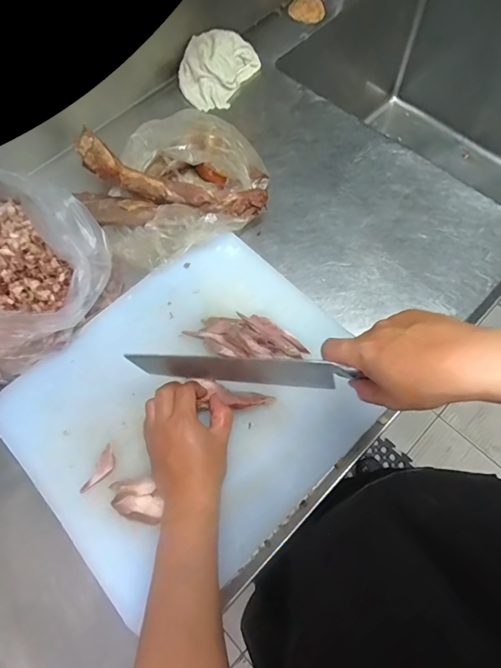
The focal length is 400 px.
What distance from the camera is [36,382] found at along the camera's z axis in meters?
0.492

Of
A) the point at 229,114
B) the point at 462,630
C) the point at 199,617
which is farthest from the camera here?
the point at 229,114

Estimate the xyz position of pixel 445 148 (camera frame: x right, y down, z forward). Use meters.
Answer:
(0.540, -0.514, 1.101)

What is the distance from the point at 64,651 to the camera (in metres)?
0.505

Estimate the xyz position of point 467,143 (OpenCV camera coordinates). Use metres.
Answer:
(0.582, -0.511, 1.064)

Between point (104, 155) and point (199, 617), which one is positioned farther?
point (104, 155)

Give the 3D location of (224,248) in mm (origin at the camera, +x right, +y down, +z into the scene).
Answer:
(-37, -121, 559)

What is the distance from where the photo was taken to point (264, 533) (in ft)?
1.439

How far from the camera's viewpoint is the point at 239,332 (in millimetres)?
496

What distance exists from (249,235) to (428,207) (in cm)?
27.9

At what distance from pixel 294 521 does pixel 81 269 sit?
0.389 metres

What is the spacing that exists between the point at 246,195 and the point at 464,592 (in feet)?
1.628

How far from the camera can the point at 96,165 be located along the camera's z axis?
1.995 ft

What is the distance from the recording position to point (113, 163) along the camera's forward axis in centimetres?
60.4

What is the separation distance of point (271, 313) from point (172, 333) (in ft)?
0.430

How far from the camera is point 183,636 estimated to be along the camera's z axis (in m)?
0.311

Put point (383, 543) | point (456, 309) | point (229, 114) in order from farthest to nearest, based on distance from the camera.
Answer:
1. point (229, 114)
2. point (456, 309)
3. point (383, 543)

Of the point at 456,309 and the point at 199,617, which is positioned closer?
the point at 199,617

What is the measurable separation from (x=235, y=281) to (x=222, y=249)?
0.054 metres

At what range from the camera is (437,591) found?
0.228m

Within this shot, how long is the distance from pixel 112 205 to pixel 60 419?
0.315m

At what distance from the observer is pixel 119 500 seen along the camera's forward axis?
1.397ft

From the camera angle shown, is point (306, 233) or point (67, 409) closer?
point (67, 409)
